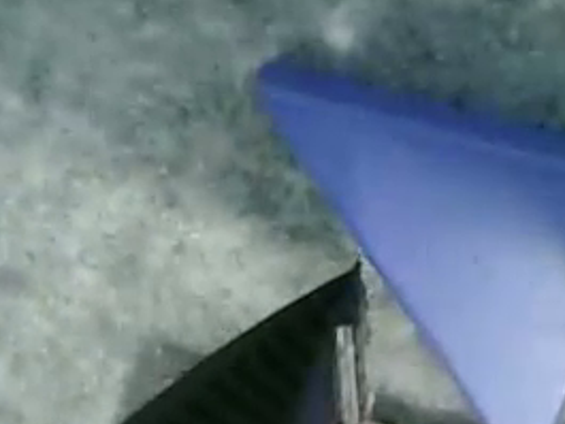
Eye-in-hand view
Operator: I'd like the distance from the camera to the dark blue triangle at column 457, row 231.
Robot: 0.11 m
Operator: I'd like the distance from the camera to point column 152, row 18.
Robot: 0.12 m
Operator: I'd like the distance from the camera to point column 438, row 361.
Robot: 0.13 m
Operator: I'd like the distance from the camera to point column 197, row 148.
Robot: 0.12 m
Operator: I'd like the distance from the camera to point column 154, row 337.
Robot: 0.14 m
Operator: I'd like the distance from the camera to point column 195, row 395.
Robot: 0.10 m
